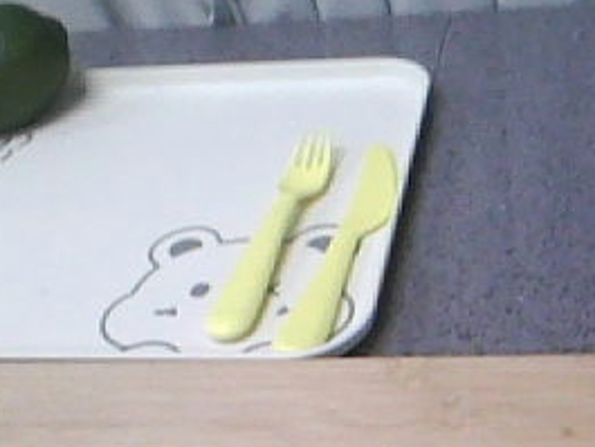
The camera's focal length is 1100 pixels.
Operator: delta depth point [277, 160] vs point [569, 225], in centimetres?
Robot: Around 8.9cm.
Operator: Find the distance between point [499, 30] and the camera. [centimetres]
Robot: Around 70.1cm.
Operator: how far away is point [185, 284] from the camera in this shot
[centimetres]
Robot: Around 52.5cm.
